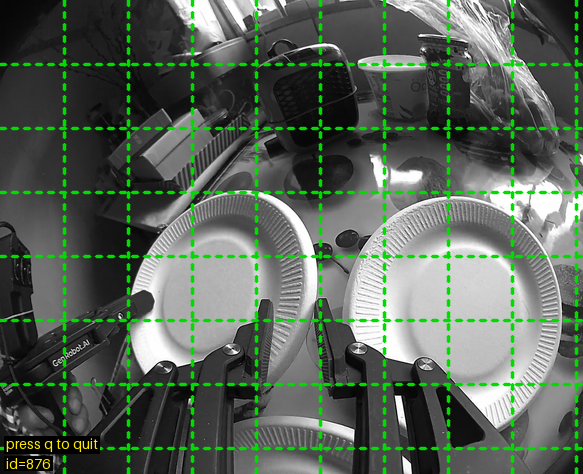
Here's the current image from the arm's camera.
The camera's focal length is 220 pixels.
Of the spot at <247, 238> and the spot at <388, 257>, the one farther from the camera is the spot at <247, 238>.
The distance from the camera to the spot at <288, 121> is 22.9 cm.
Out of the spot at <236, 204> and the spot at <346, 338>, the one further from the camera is the spot at <236, 204>.
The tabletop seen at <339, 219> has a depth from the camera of 19.8 cm.
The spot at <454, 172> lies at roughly 17.7 cm from the camera.
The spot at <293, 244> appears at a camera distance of 14.6 cm.
